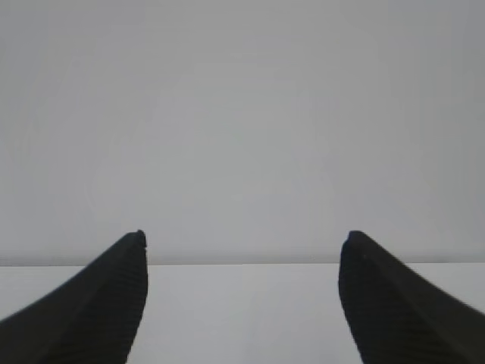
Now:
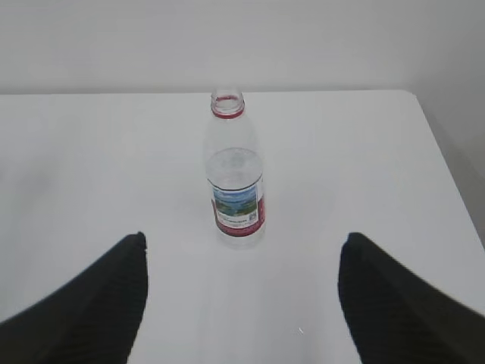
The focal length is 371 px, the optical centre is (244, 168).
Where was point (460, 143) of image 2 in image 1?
out of view
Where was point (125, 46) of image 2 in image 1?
[118, 213]
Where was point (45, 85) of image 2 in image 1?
[17, 262]
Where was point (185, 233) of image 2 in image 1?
out of view
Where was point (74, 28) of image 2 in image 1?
[55, 194]
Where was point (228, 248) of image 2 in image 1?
out of view
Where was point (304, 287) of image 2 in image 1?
out of view
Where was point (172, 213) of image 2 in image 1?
out of view
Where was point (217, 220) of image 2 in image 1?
out of view
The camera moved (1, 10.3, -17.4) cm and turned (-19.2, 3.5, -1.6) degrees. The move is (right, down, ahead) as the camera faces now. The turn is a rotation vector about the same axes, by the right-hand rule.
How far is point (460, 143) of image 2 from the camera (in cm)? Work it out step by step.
Match in image 1: out of view, so can't triangulate
Depth ≈ 78.0 cm
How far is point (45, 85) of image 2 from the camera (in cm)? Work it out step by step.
Match in image 1: (17, 262)
Lens distortion: small
Corrected for the turn = (17, 262) rotated by (19.2, -3.5, 1.6) degrees = (-10, 130)
Disparity in x = -10 − 45 = -55 px
Pixels from centre = -10 − 244 = -254 px
Depth = (focal length × move right − pixels from centre × move ahead) / disparity = (371 × 1 − (-254) × (-17.4)) / (-55) = (371 − 4419.6) / (-55) = -4048.6 / (-55) = 73.6 cm
